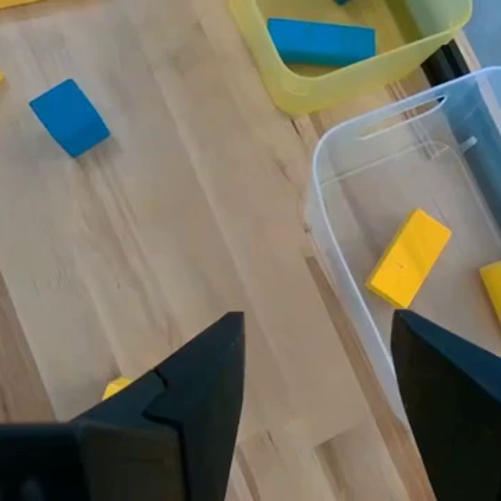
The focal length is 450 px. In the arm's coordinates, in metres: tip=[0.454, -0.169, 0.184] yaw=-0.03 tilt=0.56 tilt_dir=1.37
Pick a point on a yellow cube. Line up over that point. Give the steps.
Yellow cube: pixel (414, 251)
Spot straight below the gripper: (268, 335)
Offset right in the image ≈ 0.092 m
Offset up in the image ≈ 0.054 m
Image right, in the arm's axes = (cos(yaw), sin(yaw)) = (cos(-0.03), sin(-0.03)) = (1.000, -0.030)
Image up, in the arm's axes = (-sin(yaw), cos(yaw)) = (0.030, 1.000)
Move = offset right · image right + offset up · image up = 0.092 · (1.000, -0.030) + 0.054 · (0.030, 1.000) = (0.094, 0.051) m
New position = tip + move = (0.454, -0.169) + (0.094, 0.051) = (0.548, -0.118) m
Length of the move = √(0.094² + 0.051²) = 0.107 m
Already lined up (within 0.02 m)? 0.107 ≥ 0.02, so no
